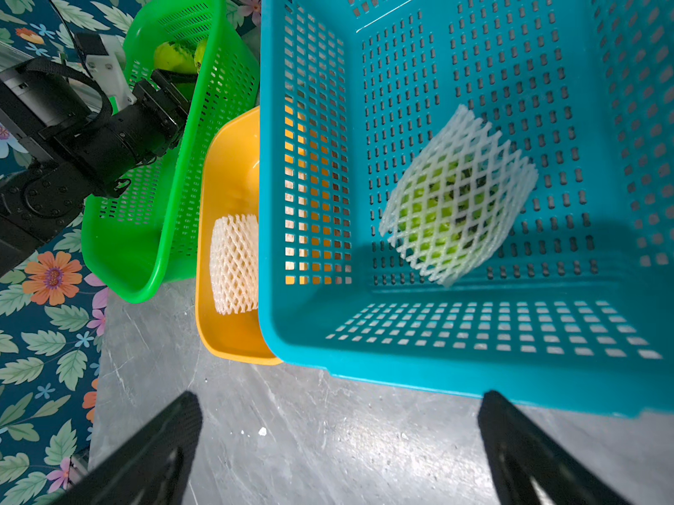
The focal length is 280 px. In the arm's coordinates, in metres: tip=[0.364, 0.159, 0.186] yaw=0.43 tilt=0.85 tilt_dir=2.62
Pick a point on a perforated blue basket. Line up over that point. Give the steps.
Perforated blue basket: at (581, 323)
Spot straight below the gripper: (403, 371)
Gap right in the image ≈ 0.080 m
Gap up in the image ≈ 0.024 m
Image right, in the arm's axes = (cos(yaw), sin(yaw)) = (cos(0.43), sin(0.43)) = (0.909, 0.417)
Image up, in the arm's axes = (-sin(yaw), cos(yaw)) = (-0.417, 0.909)
Move = gap right · image right + gap up · image up = 0.080 · (0.909, 0.417) + 0.024 · (-0.417, 0.909) = (0.063, 0.055) m
Target = tip + move = (0.364, 0.159) + (0.063, 0.055) = (0.427, 0.214) m
Length of the move = √(0.063² + 0.055²) = 0.084 m
Lined up already (within 0.02 m)? 0.084 ≥ 0.02, so no
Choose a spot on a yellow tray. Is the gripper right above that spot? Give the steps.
Yellow tray: at (233, 341)
Spot straight below the gripper: (403, 371)
Gap right in the image ≈ -0.217 m
Gap up in the image ≈ -0.005 m (as if seen from straight overhead; perspective puts the point's pixel above the landing spot)
Image right, in the arm's axes = (cos(yaw), sin(yaw)) = (cos(0.43), sin(0.43)) = (0.909, 0.417)
Image up, in the arm's axes = (-sin(yaw), cos(yaw)) = (-0.417, 0.909)
Move = gap right · image right + gap up · image up = -0.217 · (0.909, 0.417) + (-0.005) · (-0.417, 0.909) = (-0.195, -0.095) m
Target = tip + move = (0.364, 0.159) + (-0.195, -0.095) = (0.169, 0.064) m
Length of the move = √((-0.195)² + (-0.095)²) = 0.217 m
Lined up (within 0.02 m)? 0.217 ≥ 0.02, so no
